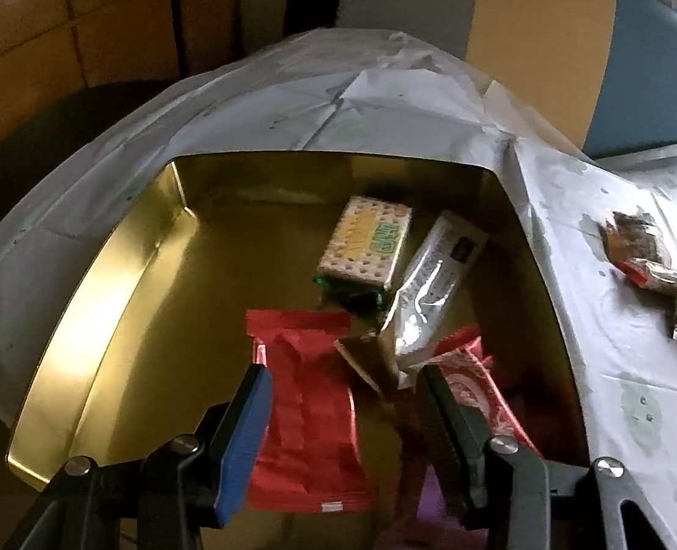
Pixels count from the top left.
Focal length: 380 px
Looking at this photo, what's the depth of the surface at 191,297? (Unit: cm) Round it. The camera is 25 cm from the surface at 191,297.
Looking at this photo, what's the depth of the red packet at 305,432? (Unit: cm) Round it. The camera is 17 cm from the red packet at 305,432.
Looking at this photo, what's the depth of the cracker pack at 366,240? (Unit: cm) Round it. The camera is 26 cm from the cracker pack at 366,240.
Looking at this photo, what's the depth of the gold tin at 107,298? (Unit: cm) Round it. The camera is 22 cm from the gold tin at 107,298.
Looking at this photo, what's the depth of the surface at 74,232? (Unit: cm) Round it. The camera is 30 cm from the surface at 74,232.
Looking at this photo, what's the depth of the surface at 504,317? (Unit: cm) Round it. The camera is 23 cm from the surface at 504,317.
